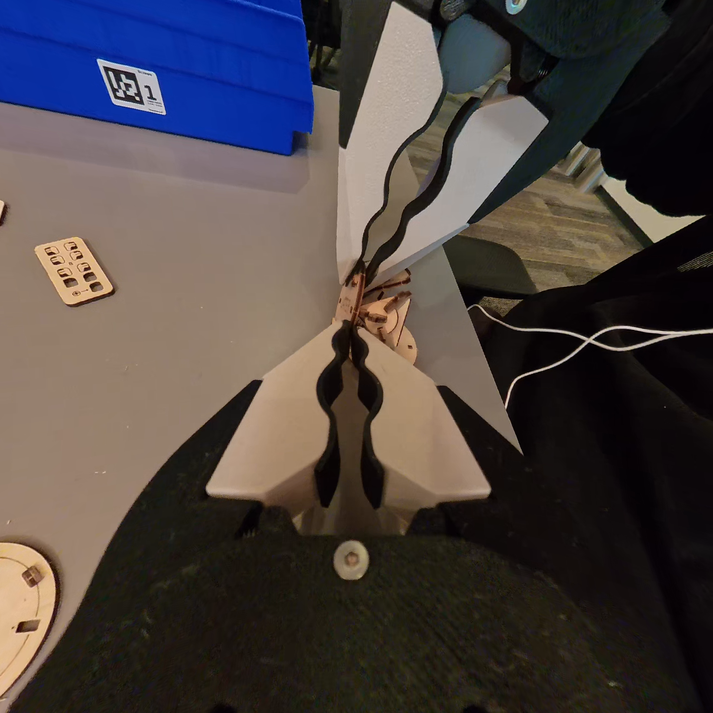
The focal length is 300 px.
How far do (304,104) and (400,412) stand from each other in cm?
31.1

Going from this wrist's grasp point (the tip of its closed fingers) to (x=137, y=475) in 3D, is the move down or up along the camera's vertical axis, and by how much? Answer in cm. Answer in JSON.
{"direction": "down", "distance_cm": 7.0}

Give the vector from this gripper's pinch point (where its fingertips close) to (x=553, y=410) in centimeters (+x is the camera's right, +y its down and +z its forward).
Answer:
(13.9, 5.3, 5.8)

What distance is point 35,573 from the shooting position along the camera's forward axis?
0.370ft

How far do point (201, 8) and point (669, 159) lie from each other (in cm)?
34.7

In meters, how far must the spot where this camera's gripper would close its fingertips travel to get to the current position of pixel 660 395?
0.17

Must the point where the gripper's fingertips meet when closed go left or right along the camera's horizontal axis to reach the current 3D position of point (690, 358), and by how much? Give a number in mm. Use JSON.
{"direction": "right", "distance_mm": 193}

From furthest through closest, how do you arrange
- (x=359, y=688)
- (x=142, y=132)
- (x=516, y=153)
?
(x=142, y=132)
(x=516, y=153)
(x=359, y=688)

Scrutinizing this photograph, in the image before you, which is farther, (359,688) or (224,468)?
(224,468)

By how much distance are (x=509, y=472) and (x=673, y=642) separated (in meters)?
0.19

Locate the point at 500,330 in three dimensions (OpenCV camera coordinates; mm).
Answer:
(139, -25, 289)

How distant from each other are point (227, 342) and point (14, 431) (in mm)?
100

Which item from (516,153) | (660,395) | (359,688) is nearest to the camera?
(359,688)

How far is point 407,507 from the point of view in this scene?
70 mm

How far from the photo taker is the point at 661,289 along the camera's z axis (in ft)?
0.75

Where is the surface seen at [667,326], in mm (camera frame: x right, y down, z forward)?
(206, -20, 198)

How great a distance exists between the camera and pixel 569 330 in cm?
25.0

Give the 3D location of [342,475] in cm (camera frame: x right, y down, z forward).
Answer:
(-0.7, 6.5, 16.2)

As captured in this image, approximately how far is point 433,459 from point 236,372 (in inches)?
5.50

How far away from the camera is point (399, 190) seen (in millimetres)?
332

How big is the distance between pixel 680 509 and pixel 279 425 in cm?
20.2

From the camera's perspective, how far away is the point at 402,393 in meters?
0.09

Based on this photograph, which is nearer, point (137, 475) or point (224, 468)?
point (224, 468)

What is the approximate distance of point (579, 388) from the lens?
0.21 m

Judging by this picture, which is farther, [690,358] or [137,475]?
[690,358]

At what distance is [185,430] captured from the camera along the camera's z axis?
0.15 meters

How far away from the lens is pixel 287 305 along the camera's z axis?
0.697 ft
